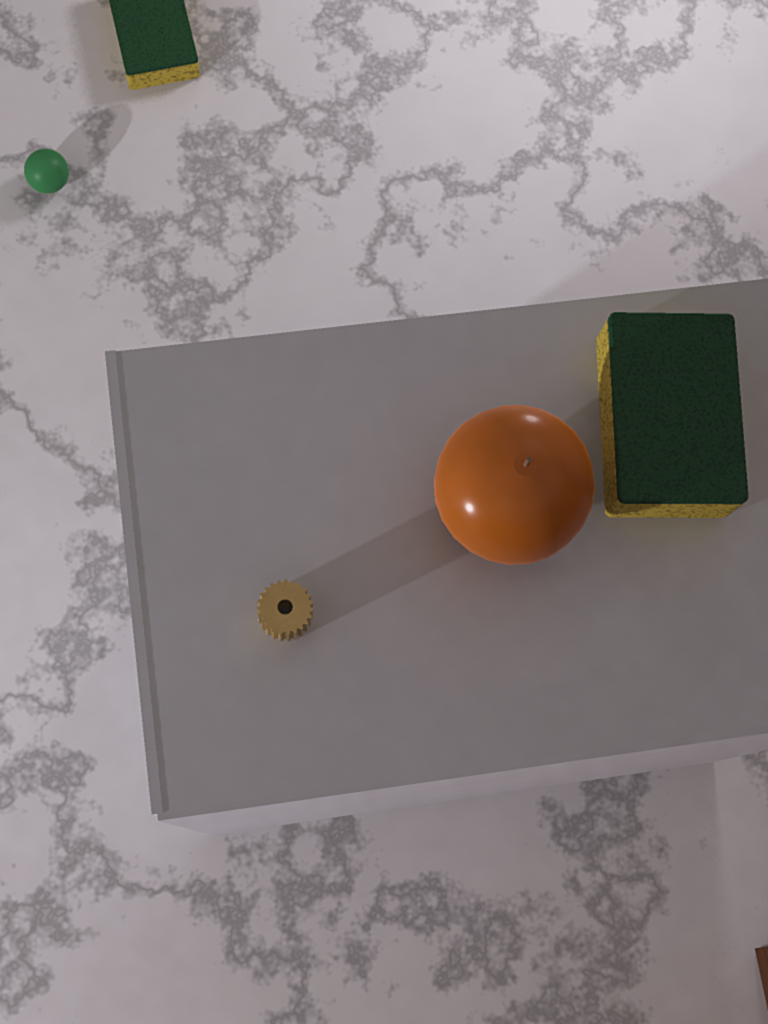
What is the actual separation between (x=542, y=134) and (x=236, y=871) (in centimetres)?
73.0

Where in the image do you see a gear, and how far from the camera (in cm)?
[285,599], 70.2 cm

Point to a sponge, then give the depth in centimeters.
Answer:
(671, 415), 72.4 centimeters

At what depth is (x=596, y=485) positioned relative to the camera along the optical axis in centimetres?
75.1

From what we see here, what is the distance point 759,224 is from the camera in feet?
4.250

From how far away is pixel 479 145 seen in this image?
51.10 inches

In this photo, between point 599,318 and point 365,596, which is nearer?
point 365,596

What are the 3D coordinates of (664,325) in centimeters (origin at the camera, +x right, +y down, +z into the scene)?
(15.1, -10.0, 73.6)

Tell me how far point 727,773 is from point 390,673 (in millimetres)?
551

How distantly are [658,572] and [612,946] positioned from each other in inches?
19.91

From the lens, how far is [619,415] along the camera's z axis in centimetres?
72.2

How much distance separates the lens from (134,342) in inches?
48.39

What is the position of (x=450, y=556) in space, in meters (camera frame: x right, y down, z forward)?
(0.036, 0.024, 0.736)

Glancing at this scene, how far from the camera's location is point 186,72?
4.205 feet

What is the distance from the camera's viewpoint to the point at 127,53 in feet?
4.146

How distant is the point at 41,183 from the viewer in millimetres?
1229

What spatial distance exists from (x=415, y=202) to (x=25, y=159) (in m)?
0.362

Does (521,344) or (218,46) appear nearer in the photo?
(521,344)

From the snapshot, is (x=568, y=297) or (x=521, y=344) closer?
(x=521, y=344)
